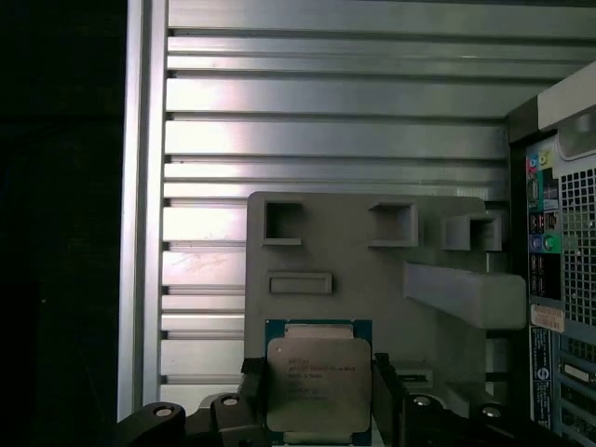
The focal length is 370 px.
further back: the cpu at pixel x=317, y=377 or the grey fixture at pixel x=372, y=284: the grey fixture
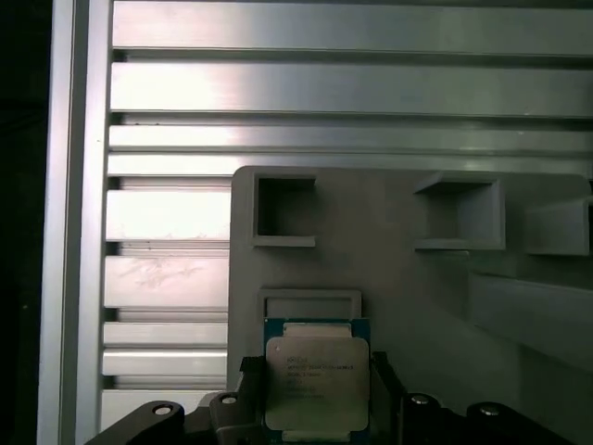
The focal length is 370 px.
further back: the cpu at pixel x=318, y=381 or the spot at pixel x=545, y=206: the spot at pixel x=545, y=206
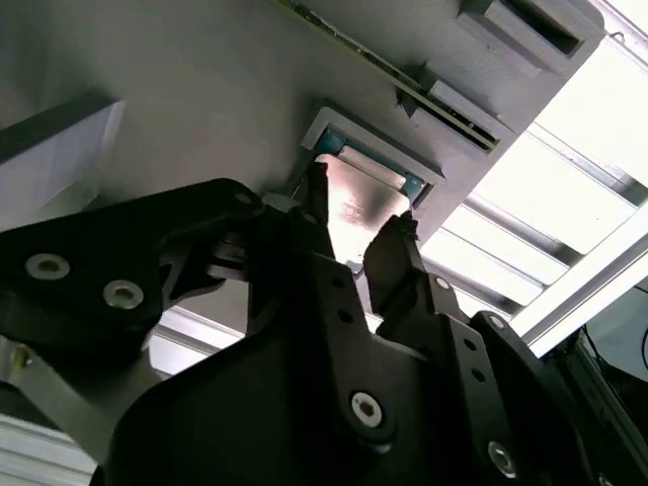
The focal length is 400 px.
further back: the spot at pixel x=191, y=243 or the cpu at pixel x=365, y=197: the cpu at pixel x=365, y=197
